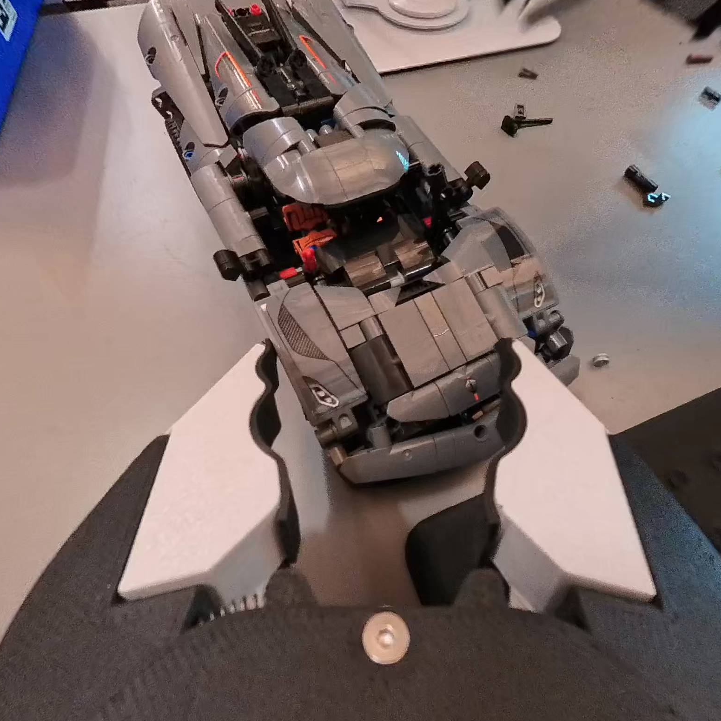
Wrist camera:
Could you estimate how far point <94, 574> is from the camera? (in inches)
2.4 in.

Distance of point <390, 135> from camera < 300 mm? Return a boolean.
True

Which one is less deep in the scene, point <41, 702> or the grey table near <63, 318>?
Point <41, 702>.

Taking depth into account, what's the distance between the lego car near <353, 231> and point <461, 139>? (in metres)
0.175 m.

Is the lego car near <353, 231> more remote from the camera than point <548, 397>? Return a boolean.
True

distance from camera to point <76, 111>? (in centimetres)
29.8 cm.

